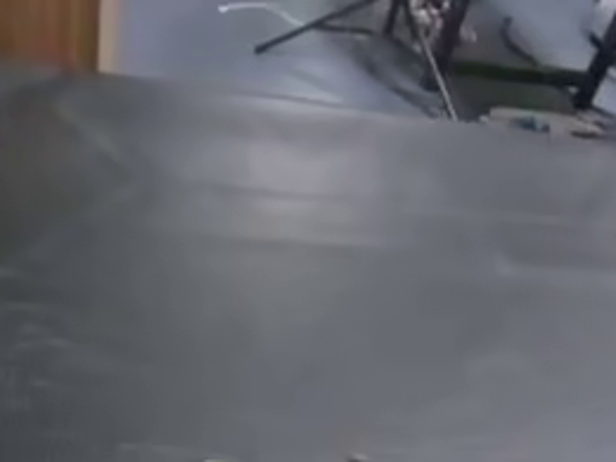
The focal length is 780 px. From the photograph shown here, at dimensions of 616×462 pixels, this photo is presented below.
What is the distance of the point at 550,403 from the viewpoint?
286 millimetres

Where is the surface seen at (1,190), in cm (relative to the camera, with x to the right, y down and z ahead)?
(-12.5, -1.6, 30.7)

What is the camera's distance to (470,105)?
7.528 feet

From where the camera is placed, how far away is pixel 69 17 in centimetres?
85.1

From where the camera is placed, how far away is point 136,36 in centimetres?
225.6

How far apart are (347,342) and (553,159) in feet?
0.655

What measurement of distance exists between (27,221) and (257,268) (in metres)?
0.092

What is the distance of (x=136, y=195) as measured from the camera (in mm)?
324

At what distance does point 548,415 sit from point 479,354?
3.3cm

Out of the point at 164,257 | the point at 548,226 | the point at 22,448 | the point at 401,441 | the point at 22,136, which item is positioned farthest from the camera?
the point at 548,226

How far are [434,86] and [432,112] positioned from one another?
14.0cm

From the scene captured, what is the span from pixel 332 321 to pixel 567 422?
90 millimetres

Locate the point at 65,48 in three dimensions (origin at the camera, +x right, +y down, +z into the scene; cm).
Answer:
(-27.5, -20.5, 87.4)

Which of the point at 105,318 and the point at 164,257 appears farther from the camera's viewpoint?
the point at 164,257

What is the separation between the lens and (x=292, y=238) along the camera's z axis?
1.073 ft

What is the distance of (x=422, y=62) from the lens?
247.5cm

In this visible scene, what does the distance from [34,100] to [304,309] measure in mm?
172

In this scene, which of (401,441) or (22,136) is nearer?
(401,441)

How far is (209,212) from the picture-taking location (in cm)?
32.7

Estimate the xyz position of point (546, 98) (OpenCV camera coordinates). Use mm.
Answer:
(709, -393, 2469)

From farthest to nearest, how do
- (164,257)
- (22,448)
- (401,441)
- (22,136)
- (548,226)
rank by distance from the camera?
(548,226)
(22,136)
(164,257)
(401,441)
(22,448)

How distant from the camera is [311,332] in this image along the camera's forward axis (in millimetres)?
285

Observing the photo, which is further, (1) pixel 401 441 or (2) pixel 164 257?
(2) pixel 164 257
